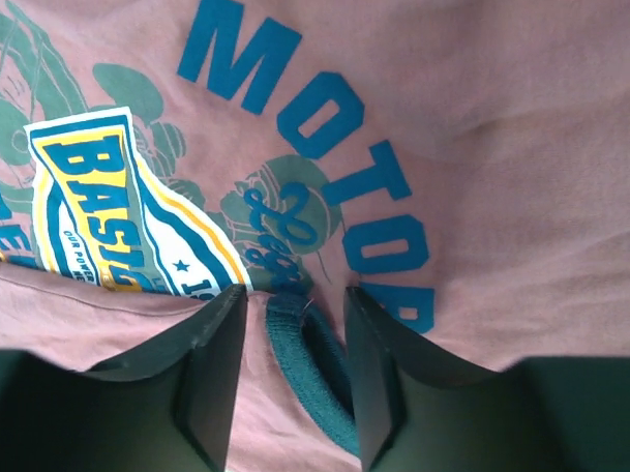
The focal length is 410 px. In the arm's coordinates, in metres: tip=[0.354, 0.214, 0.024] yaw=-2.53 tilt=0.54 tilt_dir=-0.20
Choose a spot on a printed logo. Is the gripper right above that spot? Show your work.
Printed logo: pixel (114, 230)
Spot straight below the gripper: (301, 282)
Error right in the picture ≈ -0.089 m
Error up in the picture ≈ 0.007 m
Picture right, in the arm's axes = (cos(yaw), sin(yaw)) = (cos(-2.53), sin(-2.53)) = (-0.819, -0.574)
Picture up, in the arm's axes = (-sin(yaw), cos(yaw)) = (0.574, -0.819)
Move = error right × picture right + error up × picture up = -0.089 × (-0.819, -0.574) + 0.007 × (0.574, -0.819) = (0.077, 0.045) m
Goal = tip + move = (0.354, 0.214) + (0.077, 0.045) = (0.431, 0.259) m
Length of the move = √(0.077² + 0.045²) = 0.089 m
Lined up (within 0.02 m)? 0.089 ≥ 0.02, so no
